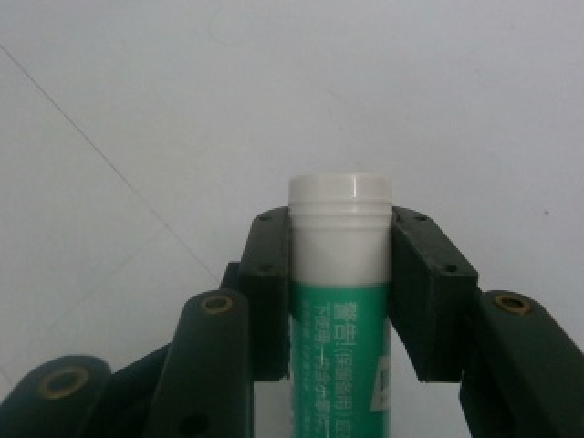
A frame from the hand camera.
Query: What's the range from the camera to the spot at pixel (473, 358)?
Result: 7.1 cm
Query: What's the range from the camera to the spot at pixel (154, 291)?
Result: 18.3 cm
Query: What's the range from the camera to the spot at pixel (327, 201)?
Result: 8.9 cm
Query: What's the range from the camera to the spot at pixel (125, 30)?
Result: 24.0 cm
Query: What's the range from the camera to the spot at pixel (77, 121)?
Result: 22.0 cm
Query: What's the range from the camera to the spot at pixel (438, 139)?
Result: 19.9 cm
